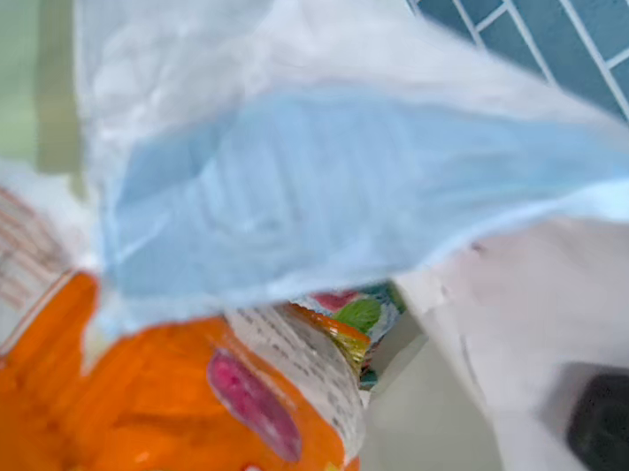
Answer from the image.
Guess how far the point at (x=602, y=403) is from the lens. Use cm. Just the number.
10.9
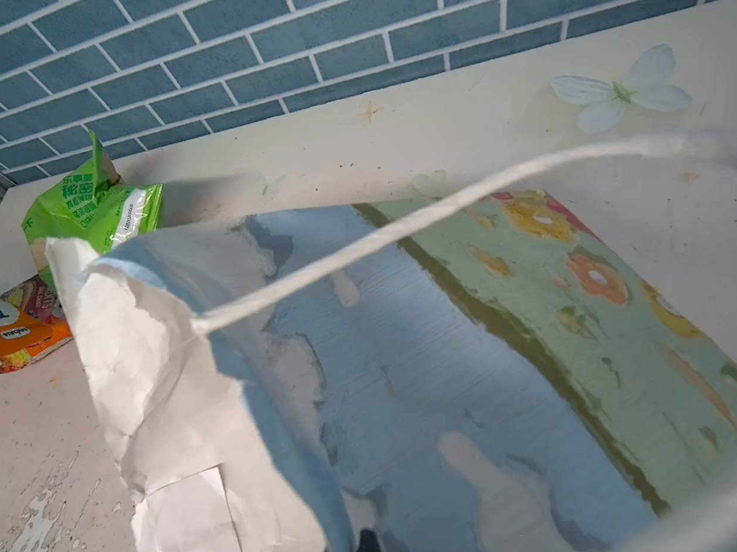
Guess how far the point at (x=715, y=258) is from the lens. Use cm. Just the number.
31.6
